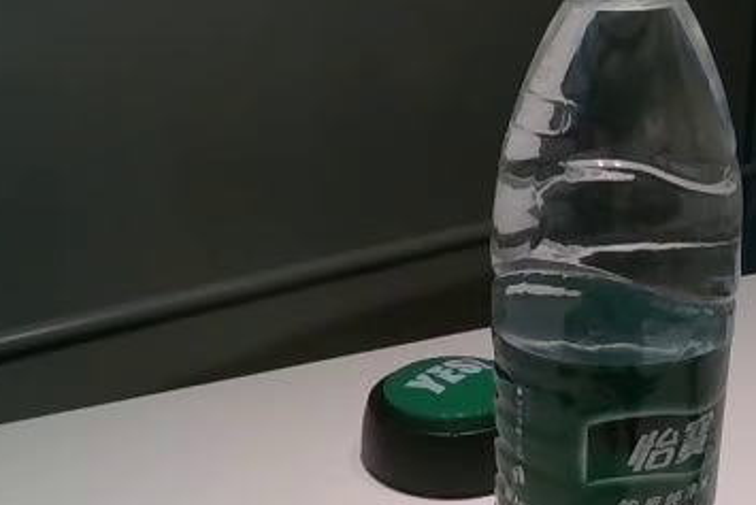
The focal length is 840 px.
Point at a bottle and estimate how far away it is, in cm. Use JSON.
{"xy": [616, 218], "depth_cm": 19.1}
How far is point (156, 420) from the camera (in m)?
0.435
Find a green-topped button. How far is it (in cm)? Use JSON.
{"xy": [433, 410], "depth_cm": 36.6}
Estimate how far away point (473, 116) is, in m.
1.058
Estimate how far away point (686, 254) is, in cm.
19.5
